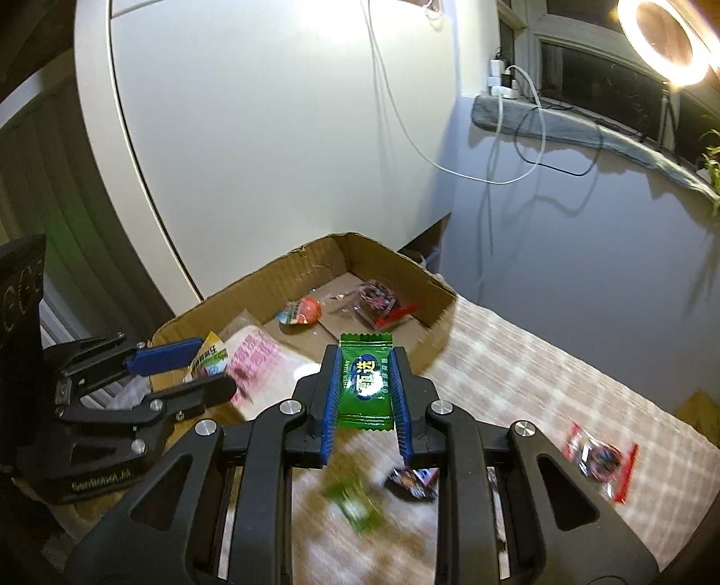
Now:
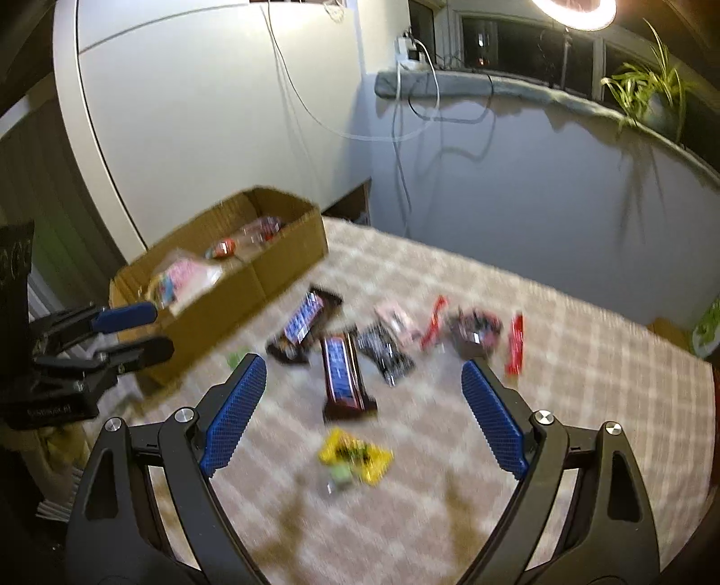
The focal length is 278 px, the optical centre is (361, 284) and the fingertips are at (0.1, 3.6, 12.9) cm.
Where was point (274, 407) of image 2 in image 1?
[392, 548]
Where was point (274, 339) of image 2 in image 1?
[394, 472]
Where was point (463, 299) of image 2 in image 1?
[586, 418]
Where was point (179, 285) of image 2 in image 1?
[252, 375]
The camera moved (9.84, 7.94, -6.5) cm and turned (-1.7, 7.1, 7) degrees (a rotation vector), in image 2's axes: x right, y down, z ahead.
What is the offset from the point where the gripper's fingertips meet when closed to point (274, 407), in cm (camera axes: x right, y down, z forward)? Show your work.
Same point in image 1: (392, 548)
Lens distortion: too large to triangulate
Estimated depth ≈ 20.3 cm
Right of the camera ≈ -7.1 cm
Down from the camera ≈ 10.1 cm
From the fingertips = (right, down, depth) - fingertips = (-7.1, 10.1, 20.3) - (0.1, 3.6, 12.9) = (-7.2, 6.5, 7.4) cm
If I closed now, would that point be between the fingertips? no
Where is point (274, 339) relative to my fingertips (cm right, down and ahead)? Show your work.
Same point in image 1: (394, 472)
Lens distortion: too large to triangulate
Estimated depth ≈ 24.2 cm
Right of the camera ≈ -7.9 cm
Down from the camera ≈ 5.0 cm
From the fingertips = (right, down, depth) - fingertips = (-7.9, 5.0, 24.2) - (0.1, 3.6, 12.9) = (-8.0, 1.4, 11.3) cm
If I closed now, would that point be between the fingertips? no
